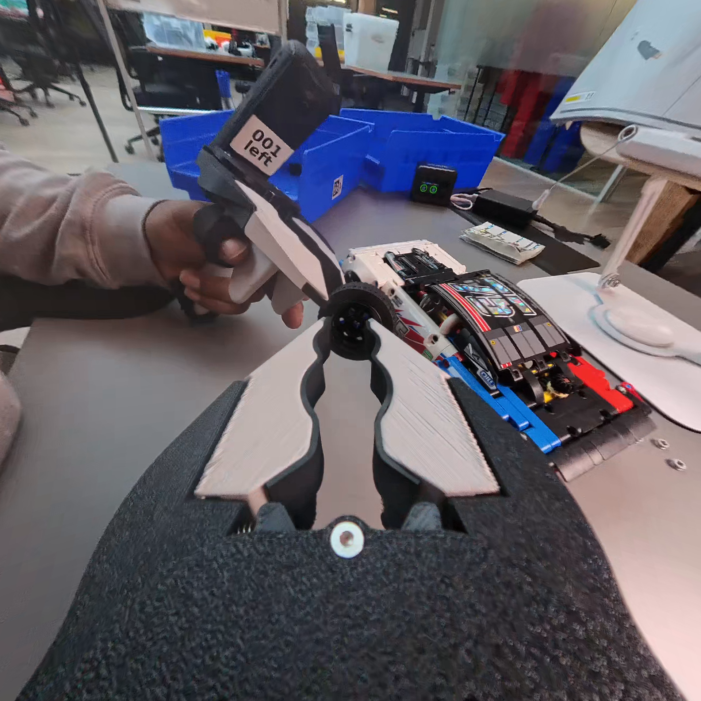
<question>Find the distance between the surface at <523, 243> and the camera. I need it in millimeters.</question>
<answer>452</answer>
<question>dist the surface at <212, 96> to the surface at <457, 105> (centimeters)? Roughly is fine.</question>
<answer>411</answer>
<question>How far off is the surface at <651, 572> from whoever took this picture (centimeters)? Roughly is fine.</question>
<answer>17</answer>
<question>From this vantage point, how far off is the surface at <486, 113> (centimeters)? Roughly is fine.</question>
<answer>440</answer>
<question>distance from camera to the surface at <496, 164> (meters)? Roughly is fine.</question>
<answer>4.07</answer>
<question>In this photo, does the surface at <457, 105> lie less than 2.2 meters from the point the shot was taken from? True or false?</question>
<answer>False.</answer>
